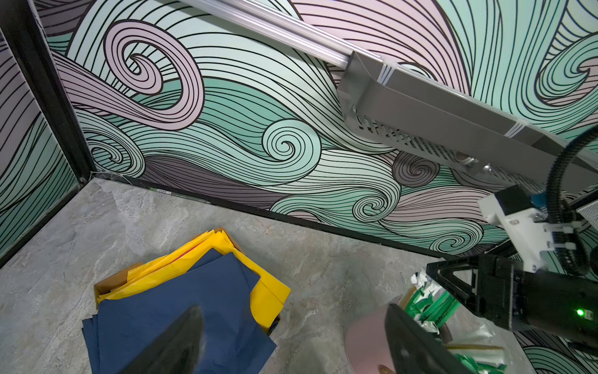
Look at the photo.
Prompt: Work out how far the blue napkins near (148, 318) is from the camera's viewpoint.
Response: 30.4 cm

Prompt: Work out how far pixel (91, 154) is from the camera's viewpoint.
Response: 48.8 cm

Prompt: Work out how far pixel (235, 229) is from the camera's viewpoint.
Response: 50.8 cm

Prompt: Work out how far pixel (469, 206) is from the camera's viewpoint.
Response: 58.8 cm

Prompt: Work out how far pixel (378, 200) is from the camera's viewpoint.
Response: 58.2 cm

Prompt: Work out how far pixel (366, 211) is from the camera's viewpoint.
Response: 61.1 cm

